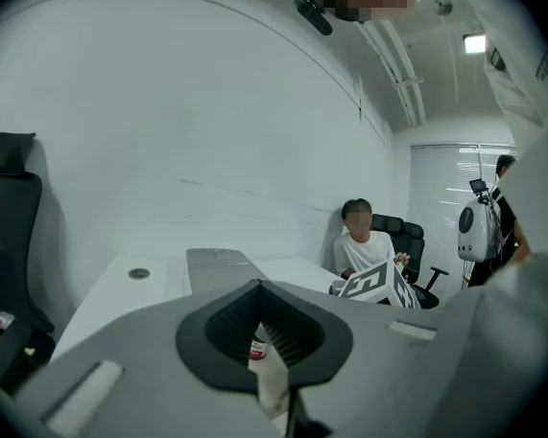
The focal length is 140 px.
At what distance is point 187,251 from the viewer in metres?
0.418

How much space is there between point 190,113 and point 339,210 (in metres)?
1.090

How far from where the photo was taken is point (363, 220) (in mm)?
871

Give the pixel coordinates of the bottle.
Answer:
(256,348)

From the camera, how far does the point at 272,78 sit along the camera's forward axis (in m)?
0.572

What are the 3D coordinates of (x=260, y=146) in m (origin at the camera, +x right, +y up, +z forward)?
(-0.058, 0.333, 0.610)

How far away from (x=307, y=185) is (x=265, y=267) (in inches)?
20.07

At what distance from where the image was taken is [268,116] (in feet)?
1.982

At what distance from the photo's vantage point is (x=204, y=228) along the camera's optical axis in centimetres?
53.4

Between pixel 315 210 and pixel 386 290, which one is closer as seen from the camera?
pixel 386 290

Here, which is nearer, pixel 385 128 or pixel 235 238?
pixel 235 238

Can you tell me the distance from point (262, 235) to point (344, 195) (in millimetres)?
761

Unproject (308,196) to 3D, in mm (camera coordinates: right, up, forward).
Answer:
(204, 129, 839)

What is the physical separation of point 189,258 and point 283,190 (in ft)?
1.726

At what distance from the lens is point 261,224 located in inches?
26.87

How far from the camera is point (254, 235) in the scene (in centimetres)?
67.0

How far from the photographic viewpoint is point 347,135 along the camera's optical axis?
3.353ft

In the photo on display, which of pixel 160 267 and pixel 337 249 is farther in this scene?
pixel 337 249
